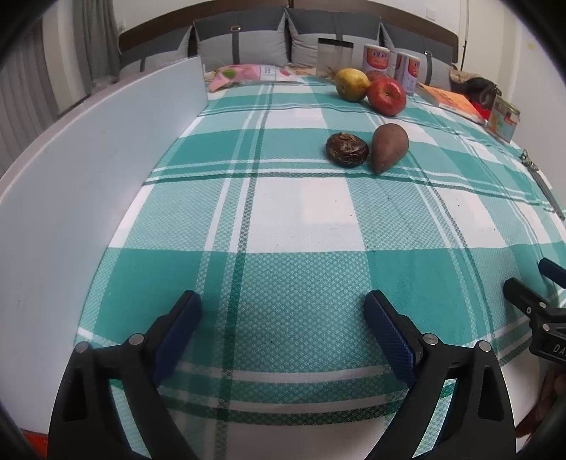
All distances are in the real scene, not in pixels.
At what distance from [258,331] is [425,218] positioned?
0.151 m

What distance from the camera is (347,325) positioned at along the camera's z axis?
10.5 centimetres

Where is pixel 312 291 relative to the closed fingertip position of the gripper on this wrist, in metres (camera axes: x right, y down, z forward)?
(0.018, -0.003, -0.012)

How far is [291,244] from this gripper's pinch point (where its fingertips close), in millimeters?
30

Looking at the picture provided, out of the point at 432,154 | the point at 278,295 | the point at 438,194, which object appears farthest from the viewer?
the point at 432,154

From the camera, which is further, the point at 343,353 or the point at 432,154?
the point at 432,154

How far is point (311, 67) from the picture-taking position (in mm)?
959

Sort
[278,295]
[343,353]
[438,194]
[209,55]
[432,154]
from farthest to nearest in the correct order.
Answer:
[209,55] → [432,154] → [438,194] → [278,295] → [343,353]

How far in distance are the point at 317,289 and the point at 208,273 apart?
0.065 meters

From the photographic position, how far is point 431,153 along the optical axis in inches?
8.65

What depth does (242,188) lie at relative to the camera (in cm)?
17.6

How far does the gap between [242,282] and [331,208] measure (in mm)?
83

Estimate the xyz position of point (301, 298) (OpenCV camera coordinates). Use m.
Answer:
(0.012, 0.035, 0.116)

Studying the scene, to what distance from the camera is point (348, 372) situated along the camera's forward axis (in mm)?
89

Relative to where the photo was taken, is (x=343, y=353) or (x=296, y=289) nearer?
(x=343, y=353)

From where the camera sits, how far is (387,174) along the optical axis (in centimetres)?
18.5

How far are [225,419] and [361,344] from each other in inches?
3.10

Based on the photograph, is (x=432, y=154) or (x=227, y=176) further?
(x=432, y=154)

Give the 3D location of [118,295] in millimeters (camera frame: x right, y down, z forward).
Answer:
(-111, 42, 115)

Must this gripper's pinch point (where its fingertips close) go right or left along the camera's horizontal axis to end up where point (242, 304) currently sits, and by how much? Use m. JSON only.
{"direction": "left", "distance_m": 0.021}

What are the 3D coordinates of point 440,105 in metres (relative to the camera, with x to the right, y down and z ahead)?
(0.413, -0.331, 0.375)

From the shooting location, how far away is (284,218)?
153mm

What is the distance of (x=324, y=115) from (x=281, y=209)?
19.7cm

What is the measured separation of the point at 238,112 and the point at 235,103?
0.053 metres

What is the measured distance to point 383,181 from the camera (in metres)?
0.177

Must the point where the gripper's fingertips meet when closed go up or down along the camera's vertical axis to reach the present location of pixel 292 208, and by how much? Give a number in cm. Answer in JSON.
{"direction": "up", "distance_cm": 5.4}

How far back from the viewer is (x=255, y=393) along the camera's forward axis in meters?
0.084
